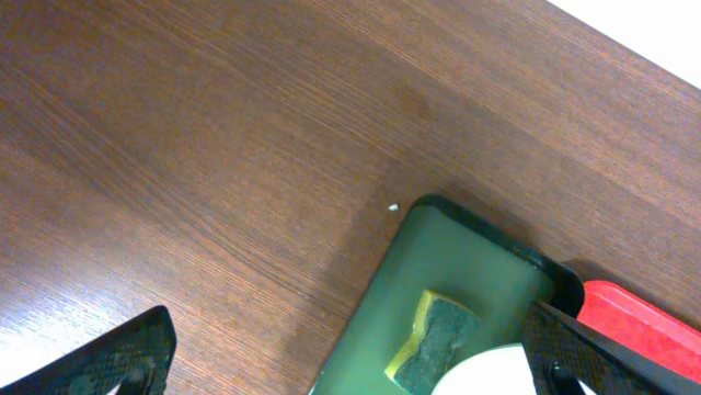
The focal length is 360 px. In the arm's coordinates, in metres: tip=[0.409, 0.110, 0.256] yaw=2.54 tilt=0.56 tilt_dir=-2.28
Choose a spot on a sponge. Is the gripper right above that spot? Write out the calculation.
Sponge: at (446, 323)
Going straight down, the gripper lands at: (332, 259)
Gap right in the picture ≈ 0.116 m
Gap up in the picture ≈ -0.063 m
Picture right, in the arm's axes = (cos(yaw), sin(yaw)) = (cos(2.54), sin(2.54)) = (-0.824, 0.566)
Picture up, in the arm's axes = (-sin(yaw), cos(yaw)) = (-0.566, -0.824)
Move = gap right × picture right + gap up × picture up = 0.116 × (-0.824, 0.566) + (-0.063) × (-0.566, -0.824) = (-0.060, 0.118) m
Goal = tip + move = (0.409, 0.110) + (-0.060, 0.118) = (0.349, 0.228) m
Distance to move = √((-0.060)² + 0.118²) = 0.132 m
Lined up (within 0.02 m)? 0.132 ≥ 0.02, so no
